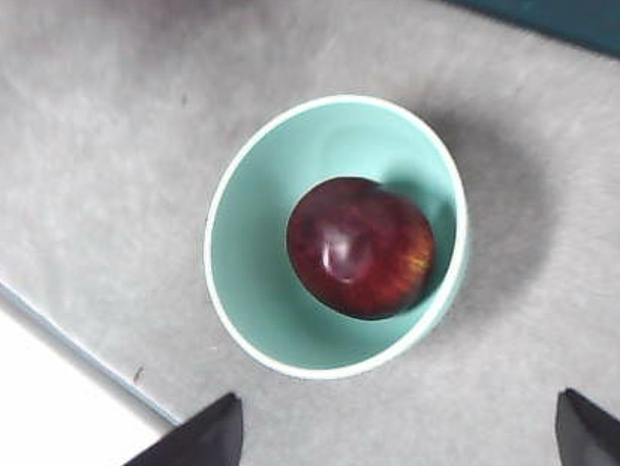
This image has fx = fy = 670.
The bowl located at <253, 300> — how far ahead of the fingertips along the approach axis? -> 17.2 centimetres
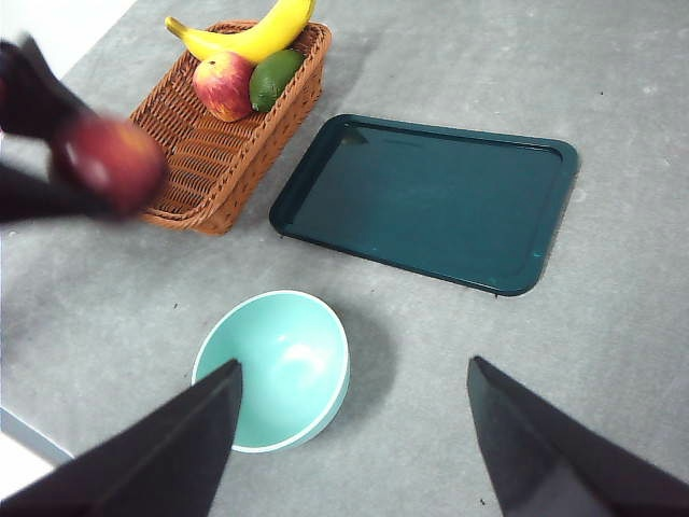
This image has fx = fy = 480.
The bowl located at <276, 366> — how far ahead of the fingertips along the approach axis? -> 24.2 centimetres
